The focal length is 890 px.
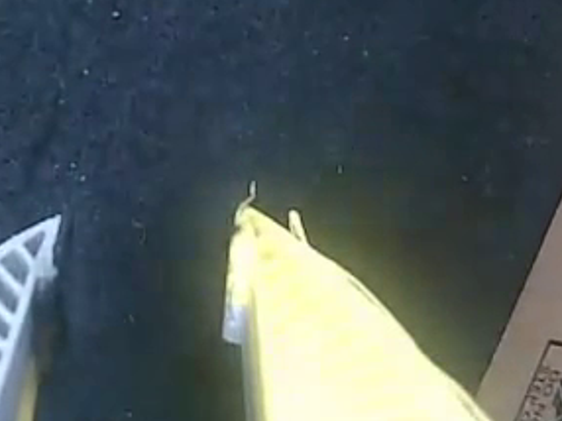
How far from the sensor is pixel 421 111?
6.95 inches

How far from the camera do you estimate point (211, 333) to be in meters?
0.16

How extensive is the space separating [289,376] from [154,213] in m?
0.07

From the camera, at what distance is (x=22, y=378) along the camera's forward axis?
0.350 ft

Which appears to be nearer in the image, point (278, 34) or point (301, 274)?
point (301, 274)

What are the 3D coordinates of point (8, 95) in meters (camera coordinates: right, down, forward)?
(-0.048, -0.020, 0.153)

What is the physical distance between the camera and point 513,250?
0.592ft

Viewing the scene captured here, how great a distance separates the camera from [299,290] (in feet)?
0.39

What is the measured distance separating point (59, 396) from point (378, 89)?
0.08 m

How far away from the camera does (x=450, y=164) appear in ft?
0.58

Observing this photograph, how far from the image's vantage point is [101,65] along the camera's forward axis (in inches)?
6.23

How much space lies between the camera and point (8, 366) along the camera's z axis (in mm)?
100

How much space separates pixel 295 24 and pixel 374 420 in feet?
0.31

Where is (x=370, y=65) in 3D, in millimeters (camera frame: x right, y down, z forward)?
(17, -28, 174)

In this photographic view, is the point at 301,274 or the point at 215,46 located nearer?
the point at 301,274

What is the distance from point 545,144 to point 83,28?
93mm

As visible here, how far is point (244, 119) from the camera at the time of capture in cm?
16.6

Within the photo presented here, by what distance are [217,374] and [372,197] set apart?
0.04 meters

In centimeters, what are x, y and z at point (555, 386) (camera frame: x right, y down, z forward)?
(4.5, 2.9, 15.9)

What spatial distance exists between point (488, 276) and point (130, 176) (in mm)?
71
